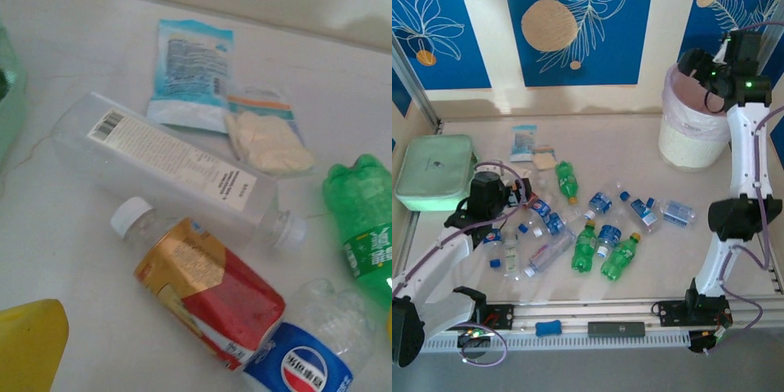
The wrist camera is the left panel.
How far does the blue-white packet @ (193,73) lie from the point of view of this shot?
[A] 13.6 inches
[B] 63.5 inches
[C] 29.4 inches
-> A
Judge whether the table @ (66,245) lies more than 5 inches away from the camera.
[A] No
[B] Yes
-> B
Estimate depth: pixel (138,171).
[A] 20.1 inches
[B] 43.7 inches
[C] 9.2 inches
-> C
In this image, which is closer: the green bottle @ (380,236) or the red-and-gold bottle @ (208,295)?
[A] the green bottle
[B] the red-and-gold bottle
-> B
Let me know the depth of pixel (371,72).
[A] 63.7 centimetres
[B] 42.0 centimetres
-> B
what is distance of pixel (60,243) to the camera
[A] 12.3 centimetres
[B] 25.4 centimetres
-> B
